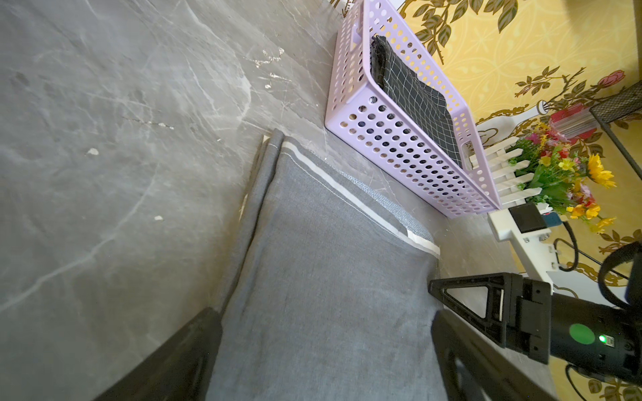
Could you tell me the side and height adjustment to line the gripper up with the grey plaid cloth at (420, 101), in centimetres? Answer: right by 16.4 centimetres; up by 4.9 centimetres
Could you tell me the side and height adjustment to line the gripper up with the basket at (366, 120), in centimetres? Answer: right by 5.1 centimetres; up by 4.3 centimetres
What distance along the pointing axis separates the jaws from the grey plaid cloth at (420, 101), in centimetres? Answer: 33.9 centimetres
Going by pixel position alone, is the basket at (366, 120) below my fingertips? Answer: no
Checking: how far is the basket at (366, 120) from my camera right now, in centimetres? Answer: 25.8 centimetres
